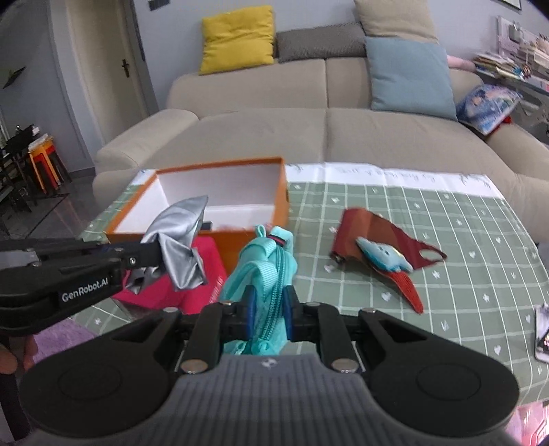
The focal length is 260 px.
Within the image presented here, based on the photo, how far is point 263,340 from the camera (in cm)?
13.6

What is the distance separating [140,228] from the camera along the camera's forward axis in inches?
18.32

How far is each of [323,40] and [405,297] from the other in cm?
126.8

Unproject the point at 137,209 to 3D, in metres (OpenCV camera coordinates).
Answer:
(-0.261, -0.043, 0.453)

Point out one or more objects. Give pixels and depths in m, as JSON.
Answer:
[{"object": "teal bag", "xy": [264, 268], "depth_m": 0.145}, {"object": "open orange box", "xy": [220, 213], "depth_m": 0.549}]

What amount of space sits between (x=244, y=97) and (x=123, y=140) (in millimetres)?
653

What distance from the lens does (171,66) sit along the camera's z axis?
136.3 centimetres

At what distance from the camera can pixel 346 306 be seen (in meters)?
0.343

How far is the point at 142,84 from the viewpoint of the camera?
240.8 cm

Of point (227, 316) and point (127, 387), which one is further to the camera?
point (227, 316)

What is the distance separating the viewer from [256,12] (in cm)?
101.8

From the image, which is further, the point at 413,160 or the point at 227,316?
the point at 413,160

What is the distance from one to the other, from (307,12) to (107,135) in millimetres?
2235

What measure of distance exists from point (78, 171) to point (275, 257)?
2913mm

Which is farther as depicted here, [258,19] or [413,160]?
[258,19]

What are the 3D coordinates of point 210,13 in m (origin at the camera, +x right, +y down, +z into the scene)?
(-0.358, -1.295, 1.090)

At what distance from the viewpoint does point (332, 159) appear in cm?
70.1

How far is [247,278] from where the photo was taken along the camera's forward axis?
0.483 ft
